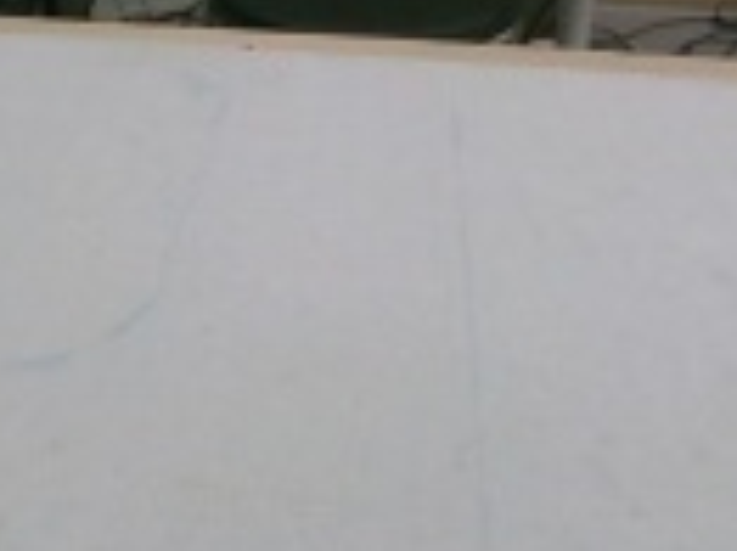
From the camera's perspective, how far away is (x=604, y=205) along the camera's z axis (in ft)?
1.093

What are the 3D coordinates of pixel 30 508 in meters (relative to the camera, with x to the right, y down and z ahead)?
(-0.060, 0.042, 0.216)

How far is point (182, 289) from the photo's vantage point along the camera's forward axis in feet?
0.929

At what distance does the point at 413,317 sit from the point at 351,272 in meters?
0.023

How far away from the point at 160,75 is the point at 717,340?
20.5 cm

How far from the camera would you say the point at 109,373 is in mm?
252

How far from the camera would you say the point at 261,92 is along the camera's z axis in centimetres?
38.9

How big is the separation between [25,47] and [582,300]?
22.8cm

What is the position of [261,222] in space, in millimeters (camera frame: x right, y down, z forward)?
(-28, -14, 314)

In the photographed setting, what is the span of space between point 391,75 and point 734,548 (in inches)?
8.87

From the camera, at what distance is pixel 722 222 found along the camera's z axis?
32.8 centimetres

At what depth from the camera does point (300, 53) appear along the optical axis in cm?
42.1

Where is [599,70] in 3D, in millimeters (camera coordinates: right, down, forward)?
(78, -70, 421)

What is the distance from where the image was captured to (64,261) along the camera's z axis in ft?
0.957

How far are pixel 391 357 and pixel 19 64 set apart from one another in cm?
20.4

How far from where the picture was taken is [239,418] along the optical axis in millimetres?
243

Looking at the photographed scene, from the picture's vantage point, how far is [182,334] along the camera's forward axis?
0.879 ft
